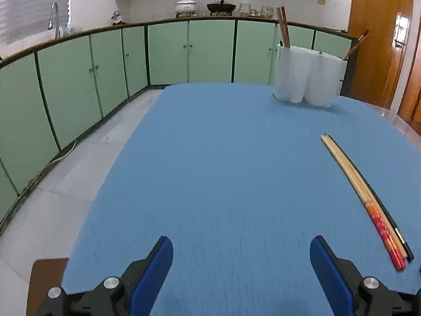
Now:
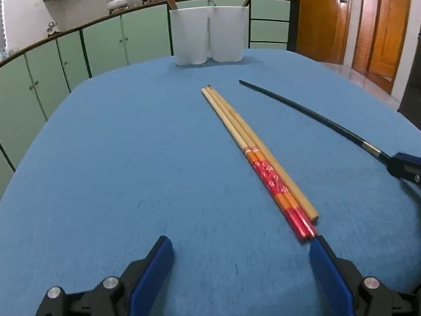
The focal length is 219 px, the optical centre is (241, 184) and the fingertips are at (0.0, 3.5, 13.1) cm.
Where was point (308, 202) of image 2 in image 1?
[402, 246]
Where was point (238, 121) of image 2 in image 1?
[356, 176]
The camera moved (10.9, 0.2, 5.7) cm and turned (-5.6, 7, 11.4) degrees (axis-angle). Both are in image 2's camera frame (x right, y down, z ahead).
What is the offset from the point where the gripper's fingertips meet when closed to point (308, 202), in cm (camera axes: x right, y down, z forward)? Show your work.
Same point in image 1: (402, 246)
Lens distortion: too large to triangulate
Depth by eye ≈ 13.8 cm
Right of the camera ≈ 4.4 cm
Down from the camera ≈ 1.2 cm
Offset = (right, down, depth) - fingertips = (4.4, 1.2, 13.8) - (0.0, 3.5, 13.1) = (4.4, -2.3, 0.7) cm
Between the fingers? no
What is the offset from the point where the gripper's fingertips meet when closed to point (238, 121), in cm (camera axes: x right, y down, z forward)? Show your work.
Same point in image 1: (356, 176)
Lens distortion: too large to triangulate
Depth by eye ≈ 20.9 cm
Right of the camera ≈ -0.4 cm
Down from the camera ≈ -6.2 cm
Offset = (right, down, depth) - fingertips = (-0.4, -6.2, 20.9) - (0.0, 3.5, 13.1) = (-0.4, -9.7, 7.8) cm
Between the fingers? no
